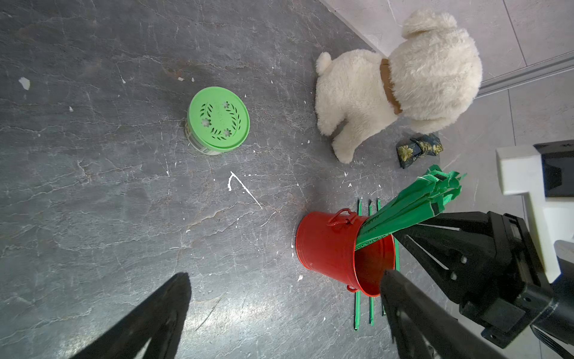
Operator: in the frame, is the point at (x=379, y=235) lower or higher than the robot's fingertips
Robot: higher
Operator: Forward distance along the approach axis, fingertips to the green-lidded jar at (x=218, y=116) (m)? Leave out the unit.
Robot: 0.162
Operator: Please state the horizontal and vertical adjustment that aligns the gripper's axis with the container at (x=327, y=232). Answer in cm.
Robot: right: 5.7 and down: 10.7
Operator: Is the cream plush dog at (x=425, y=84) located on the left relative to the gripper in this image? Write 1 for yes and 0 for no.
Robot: 0
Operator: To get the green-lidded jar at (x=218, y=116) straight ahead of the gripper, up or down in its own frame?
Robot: up
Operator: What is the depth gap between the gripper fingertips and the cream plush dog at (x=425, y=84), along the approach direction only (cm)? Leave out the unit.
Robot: 22.7
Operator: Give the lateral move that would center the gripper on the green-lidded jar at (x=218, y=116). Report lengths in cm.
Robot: left: 7.5
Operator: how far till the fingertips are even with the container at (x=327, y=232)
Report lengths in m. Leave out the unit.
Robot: 0.149
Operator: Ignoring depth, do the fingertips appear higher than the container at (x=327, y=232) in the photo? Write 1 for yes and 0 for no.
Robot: 0
